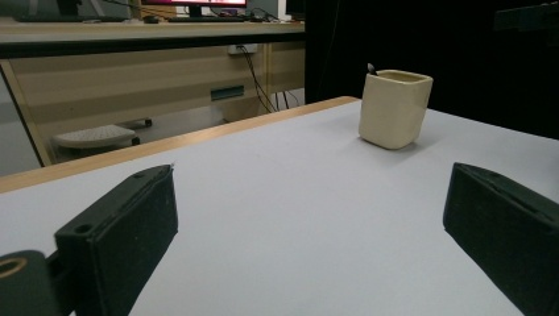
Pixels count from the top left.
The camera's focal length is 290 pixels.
Q1. need width of the cup
Round it. Tell me briefly.
A1. Somewhere near 10 centimetres.

